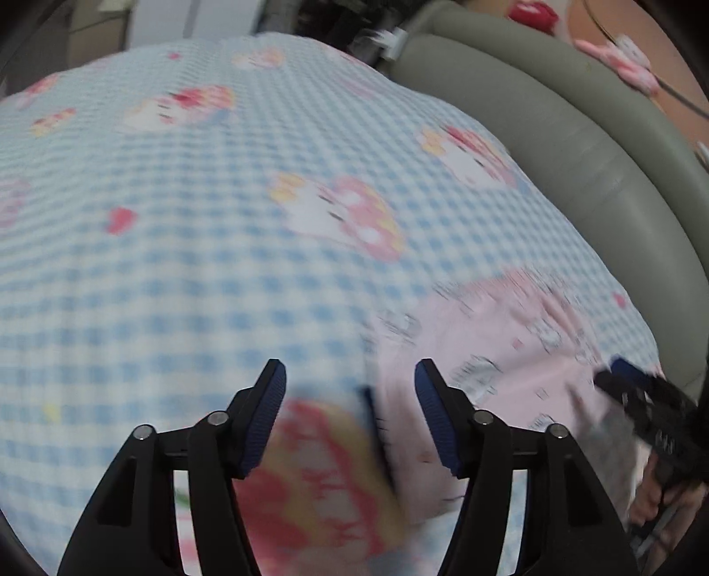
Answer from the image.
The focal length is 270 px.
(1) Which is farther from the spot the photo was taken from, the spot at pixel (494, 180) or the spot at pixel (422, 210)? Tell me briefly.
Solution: the spot at pixel (494, 180)
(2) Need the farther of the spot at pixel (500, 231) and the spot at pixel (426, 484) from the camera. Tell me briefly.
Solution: The spot at pixel (500, 231) is deeper.
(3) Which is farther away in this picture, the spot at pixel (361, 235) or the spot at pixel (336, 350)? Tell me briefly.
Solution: My answer is the spot at pixel (361, 235).
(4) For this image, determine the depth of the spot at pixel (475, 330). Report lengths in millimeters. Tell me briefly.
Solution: The depth is 184 mm.
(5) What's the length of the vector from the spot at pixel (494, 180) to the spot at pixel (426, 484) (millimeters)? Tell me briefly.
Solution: Best guess: 436 mm.
